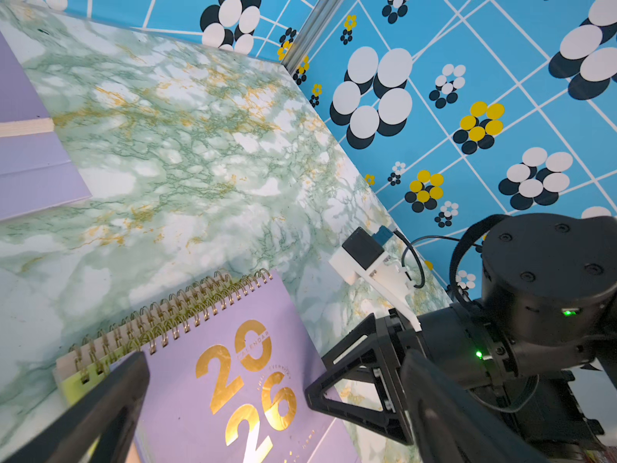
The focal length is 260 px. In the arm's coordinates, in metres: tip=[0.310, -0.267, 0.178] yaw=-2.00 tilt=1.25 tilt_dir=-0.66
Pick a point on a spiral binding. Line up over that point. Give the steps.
Spiral binding: at (153, 322)
Going straight down, the gripper lands at: (172, 403)
Offset right in the picture ≈ -0.019 m
Offset up in the picture ≈ 0.052 m
Picture right, in the arm's axes = (cos(yaw), sin(yaw)) = (cos(-2.00), sin(-2.00)) = (-0.416, -0.909)
Picture up, in the arm's axes = (-sin(yaw), cos(yaw)) = (0.909, -0.416)
Move = offset right × picture right + offset up × picture up = -0.019 × (-0.416, -0.909) + 0.052 × (0.909, -0.416) = (0.055, -0.004) m
Target = tip + move = (0.310, -0.267) + (0.055, -0.004) = (0.365, -0.271) m
Distance to move = √(0.055² + (-0.004)²) = 0.055 m
Lined up before the move (within 0.02 m)? 0.055 ≥ 0.02, so no
